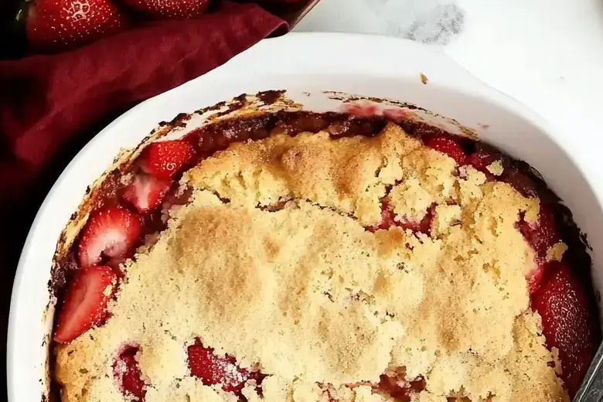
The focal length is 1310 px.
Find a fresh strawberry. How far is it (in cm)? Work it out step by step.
Position in the image: (566, 322)
Endpoints: (554, 264), (577, 390)
Size in pixels = √((577 − 554)² + (390 − 264)²) = 128 px
True size ≈ 4.8 cm
Distance = focal length × true size ÷ size in pixels = 1310 × 4.8 ÷ 128 = 49.1 cm
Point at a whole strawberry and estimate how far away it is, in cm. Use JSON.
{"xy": [66, 7], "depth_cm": 45.8}
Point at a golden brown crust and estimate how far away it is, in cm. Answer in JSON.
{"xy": [308, 345], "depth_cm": 49.3}
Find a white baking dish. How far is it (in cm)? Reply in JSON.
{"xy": [32, 338], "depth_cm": 47.4}
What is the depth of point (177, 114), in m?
0.482
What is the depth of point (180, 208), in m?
0.492
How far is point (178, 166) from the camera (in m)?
0.496
